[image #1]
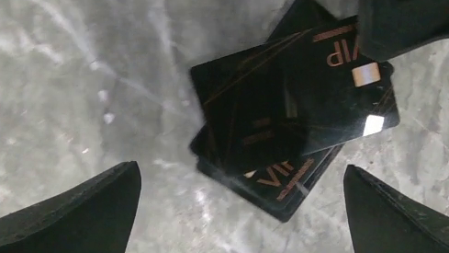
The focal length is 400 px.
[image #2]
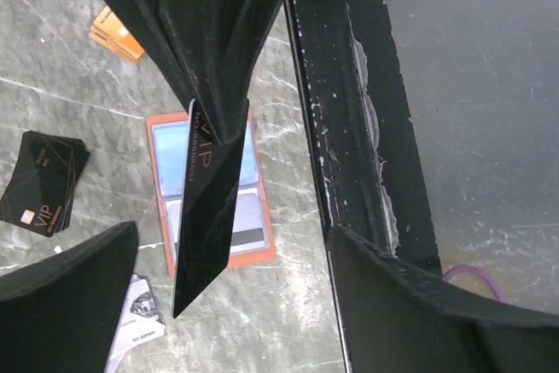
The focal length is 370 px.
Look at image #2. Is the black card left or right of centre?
left

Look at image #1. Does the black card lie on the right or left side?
right

